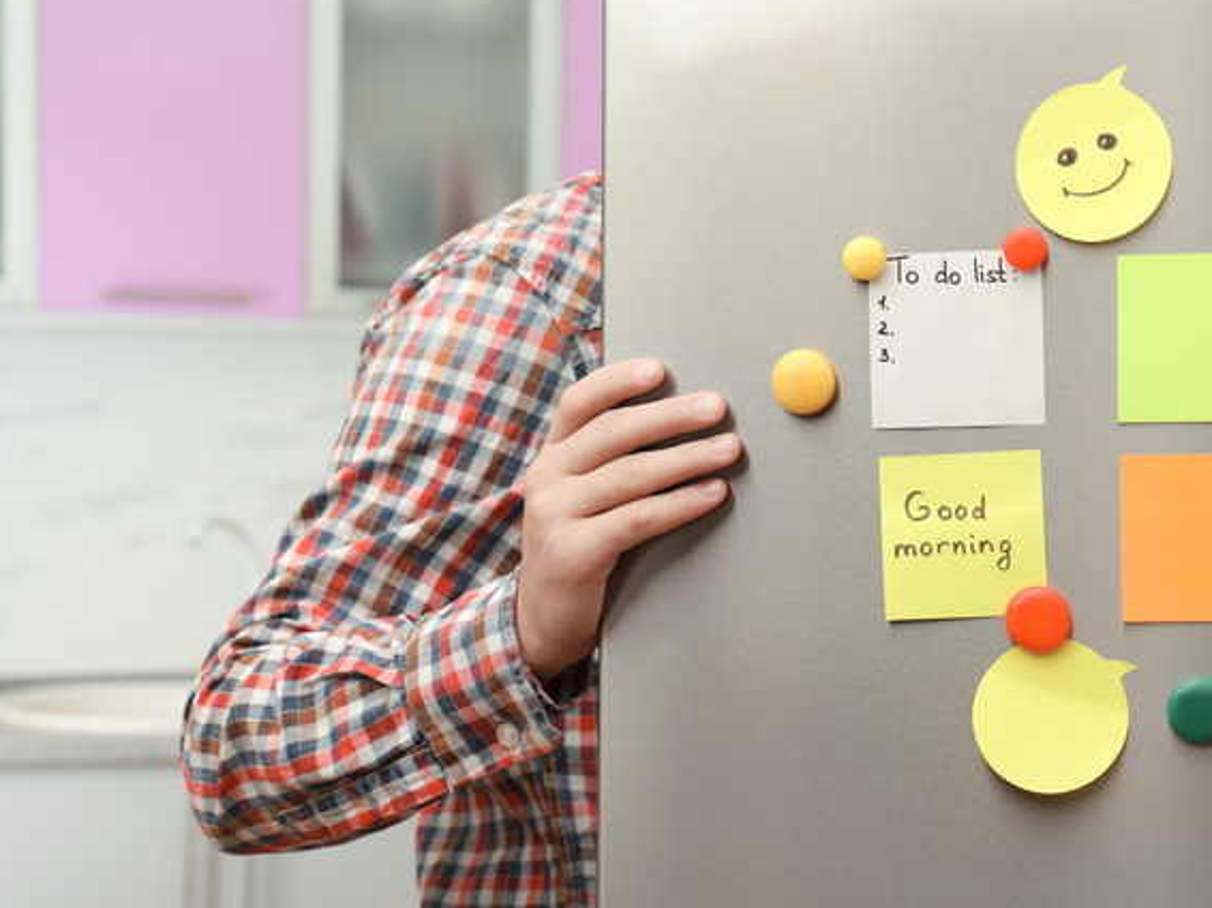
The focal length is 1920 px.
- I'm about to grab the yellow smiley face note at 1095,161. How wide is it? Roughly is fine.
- 66 mm
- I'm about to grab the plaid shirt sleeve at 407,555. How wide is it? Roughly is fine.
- 173 mm
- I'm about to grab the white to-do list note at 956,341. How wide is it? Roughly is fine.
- 82 mm
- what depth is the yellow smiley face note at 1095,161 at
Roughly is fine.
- 830 mm
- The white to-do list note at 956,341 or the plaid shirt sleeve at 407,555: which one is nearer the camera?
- the white to-do list note
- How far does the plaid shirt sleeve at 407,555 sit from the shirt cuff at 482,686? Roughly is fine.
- 114 mm
